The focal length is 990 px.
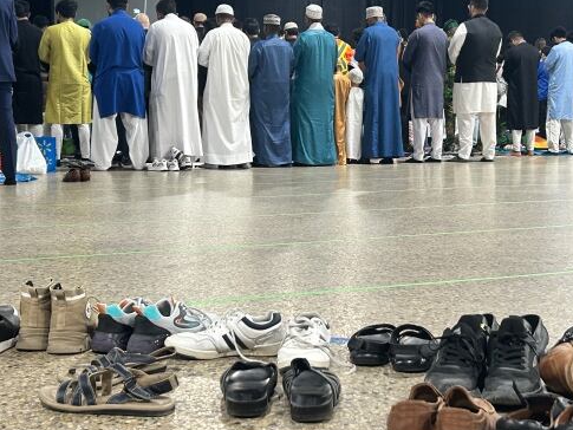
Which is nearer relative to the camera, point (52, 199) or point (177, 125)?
point (52, 199)

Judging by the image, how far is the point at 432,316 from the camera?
2.75 metres

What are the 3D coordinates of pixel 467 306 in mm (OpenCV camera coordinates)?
(529, 268, 2871)

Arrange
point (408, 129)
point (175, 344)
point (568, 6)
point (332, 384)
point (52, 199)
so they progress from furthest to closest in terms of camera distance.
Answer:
1. point (568, 6)
2. point (408, 129)
3. point (52, 199)
4. point (175, 344)
5. point (332, 384)

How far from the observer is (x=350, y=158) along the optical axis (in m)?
11.2

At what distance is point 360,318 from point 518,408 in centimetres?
87

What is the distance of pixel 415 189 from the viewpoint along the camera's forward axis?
715 centimetres

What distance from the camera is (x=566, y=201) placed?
6012 mm

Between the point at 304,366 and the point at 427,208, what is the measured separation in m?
3.82

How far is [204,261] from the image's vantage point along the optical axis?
3.77m

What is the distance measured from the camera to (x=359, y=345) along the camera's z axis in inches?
90.5

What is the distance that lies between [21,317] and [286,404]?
86 cm

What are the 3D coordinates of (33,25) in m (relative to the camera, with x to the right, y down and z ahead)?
(-2.61, -1.96, 10.30)

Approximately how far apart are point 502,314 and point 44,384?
1263 millimetres

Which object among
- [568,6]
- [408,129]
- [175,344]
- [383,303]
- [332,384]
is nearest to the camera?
[332,384]

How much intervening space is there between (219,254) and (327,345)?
169 centimetres

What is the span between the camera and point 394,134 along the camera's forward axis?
10951mm

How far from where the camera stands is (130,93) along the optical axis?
387 inches

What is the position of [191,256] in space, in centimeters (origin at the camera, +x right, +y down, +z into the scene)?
(-37, 16, 390)

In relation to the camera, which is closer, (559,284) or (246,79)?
(559,284)

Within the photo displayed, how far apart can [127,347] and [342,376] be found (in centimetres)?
55

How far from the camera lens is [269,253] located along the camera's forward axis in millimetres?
3953

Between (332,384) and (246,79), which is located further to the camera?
(246,79)
